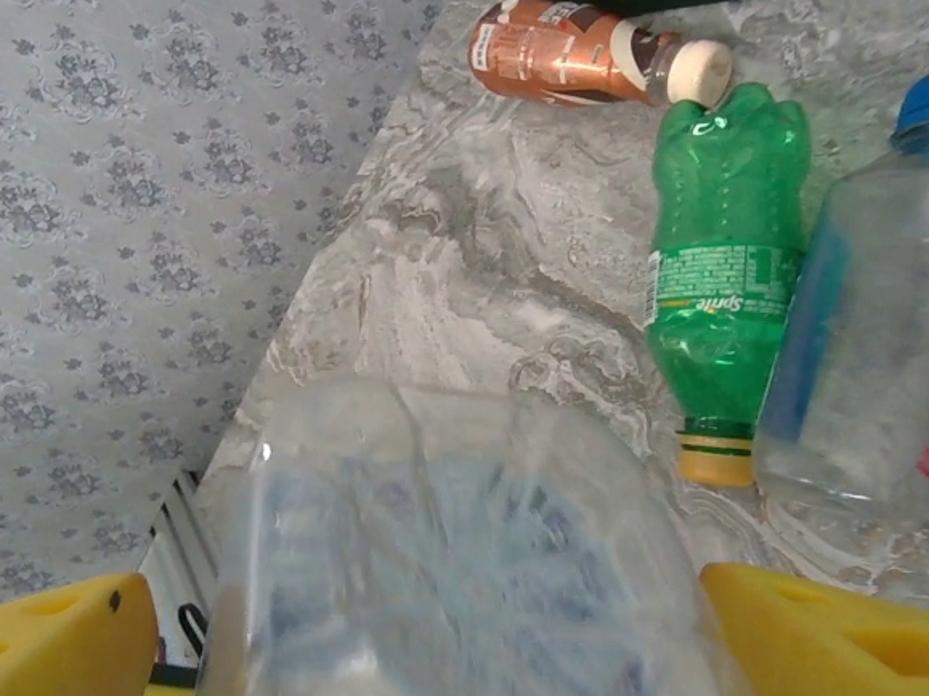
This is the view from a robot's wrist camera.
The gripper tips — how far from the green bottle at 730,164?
~22.8 centimetres
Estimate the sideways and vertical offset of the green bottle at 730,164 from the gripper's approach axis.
12.4 centimetres right, 3.7 centimetres up
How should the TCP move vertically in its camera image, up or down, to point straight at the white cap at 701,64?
Up
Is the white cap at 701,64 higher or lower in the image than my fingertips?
Higher
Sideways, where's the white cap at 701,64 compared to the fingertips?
14.3 centimetres right
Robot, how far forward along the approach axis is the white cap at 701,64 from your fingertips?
~27.6 centimetres
